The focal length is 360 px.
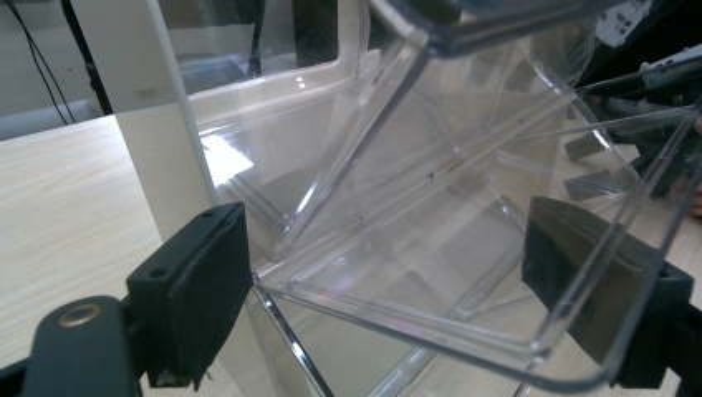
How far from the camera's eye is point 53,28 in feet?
3.811

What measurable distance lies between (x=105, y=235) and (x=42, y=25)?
4.307 feet

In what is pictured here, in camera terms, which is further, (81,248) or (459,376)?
(81,248)

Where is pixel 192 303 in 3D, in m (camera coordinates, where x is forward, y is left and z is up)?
(0.068, 0.030, -0.020)

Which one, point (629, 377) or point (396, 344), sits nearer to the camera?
point (629, 377)

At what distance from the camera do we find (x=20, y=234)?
0.274 meters

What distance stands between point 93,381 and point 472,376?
21.5cm

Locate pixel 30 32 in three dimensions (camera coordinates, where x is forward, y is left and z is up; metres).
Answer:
(1.138, 1.020, 0.531)

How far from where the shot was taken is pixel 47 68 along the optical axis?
1205mm

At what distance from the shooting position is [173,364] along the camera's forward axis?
6.6 cm

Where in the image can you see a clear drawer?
(464, 273)

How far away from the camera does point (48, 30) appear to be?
3.801 ft

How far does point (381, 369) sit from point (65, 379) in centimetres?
19.1

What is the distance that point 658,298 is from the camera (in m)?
0.063

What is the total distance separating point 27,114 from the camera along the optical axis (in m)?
1.257

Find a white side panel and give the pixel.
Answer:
(158, 124)

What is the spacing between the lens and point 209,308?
75mm

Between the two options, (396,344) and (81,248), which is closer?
(396,344)
